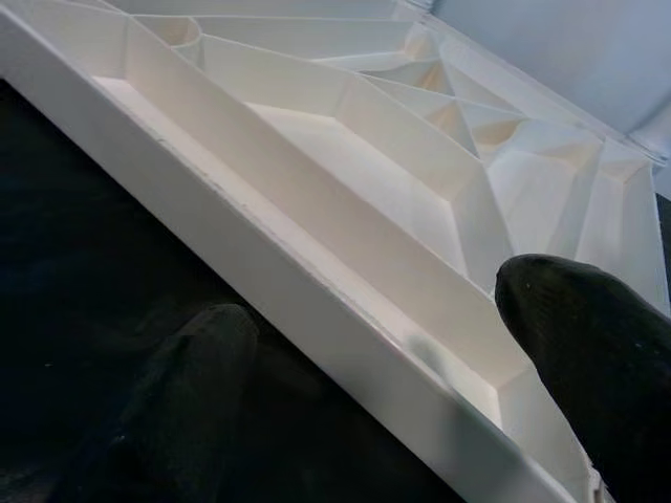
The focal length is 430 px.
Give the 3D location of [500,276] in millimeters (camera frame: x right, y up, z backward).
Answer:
(39, -7, -99)

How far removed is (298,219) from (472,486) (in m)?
0.114

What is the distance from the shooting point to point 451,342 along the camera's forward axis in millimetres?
165

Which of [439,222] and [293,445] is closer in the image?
[293,445]

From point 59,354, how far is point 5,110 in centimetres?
10.9

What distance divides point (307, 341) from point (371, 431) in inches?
1.52

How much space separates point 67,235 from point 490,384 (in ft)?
0.528

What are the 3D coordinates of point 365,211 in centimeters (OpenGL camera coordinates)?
(1.1, 1.4, -16.3)

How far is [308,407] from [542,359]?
0.265ft

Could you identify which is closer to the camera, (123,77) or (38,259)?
(38,259)

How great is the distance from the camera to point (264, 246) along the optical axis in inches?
4.85

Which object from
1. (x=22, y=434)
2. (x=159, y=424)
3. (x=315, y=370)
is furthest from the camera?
(x=315, y=370)

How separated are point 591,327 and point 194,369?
6.6 cm

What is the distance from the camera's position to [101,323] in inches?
5.03

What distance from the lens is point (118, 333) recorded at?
0.128 metres

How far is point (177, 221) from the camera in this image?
0.148 m

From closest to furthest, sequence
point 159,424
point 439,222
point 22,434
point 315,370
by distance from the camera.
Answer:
point 159,424 → point 22,434 → point 315,370 → point 439,222

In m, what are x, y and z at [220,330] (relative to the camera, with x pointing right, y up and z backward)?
(-0.023, -0.017, -0.086)

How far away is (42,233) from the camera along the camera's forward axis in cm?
13.9

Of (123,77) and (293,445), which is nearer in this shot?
(293,445)

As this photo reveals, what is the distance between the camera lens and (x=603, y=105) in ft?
1.565

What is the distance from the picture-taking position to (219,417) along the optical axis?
3.09 inches

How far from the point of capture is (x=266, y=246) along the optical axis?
0.123m
